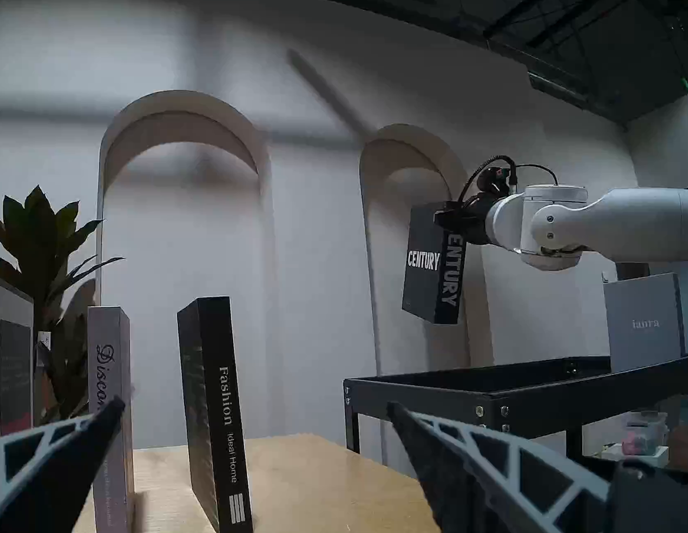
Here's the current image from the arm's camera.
The spot at pixel (584, 296) or the spot at pixel (381, 234): which one is farther away from the camera?
=> spot at pixel (584, 296)
Work out how far the spot at pixel (85, 296) is from the camera's viewpoint. Give it in meters. A rough figure will do. Just the number.
=> 1.4
Tell me how far into the scene the spot at pixel (117, 159) sits, measured from the camera. Give it in meters. A rough figure will do. Just the number.
=> 1.8
What distance is the spot at pixel (511, 81) from the camera at, in meters? A rough figure will do. Just the number.
=> 3.0
